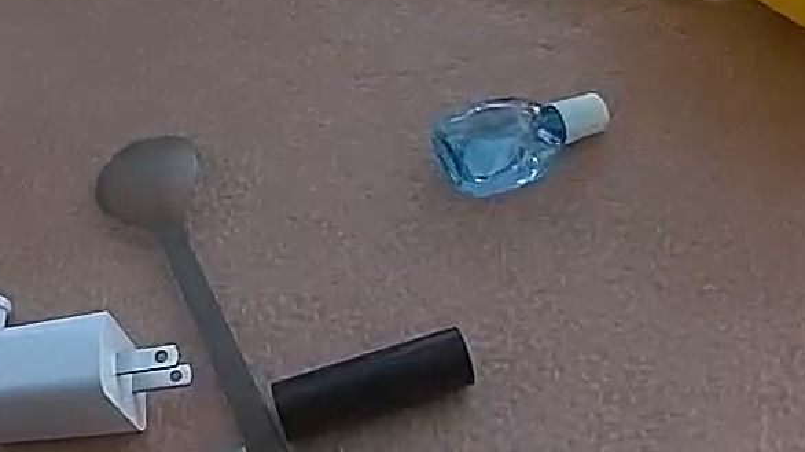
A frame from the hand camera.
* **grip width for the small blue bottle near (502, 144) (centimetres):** 3
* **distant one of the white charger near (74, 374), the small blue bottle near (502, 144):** small blue bottle
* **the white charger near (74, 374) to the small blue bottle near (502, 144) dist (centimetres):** 14
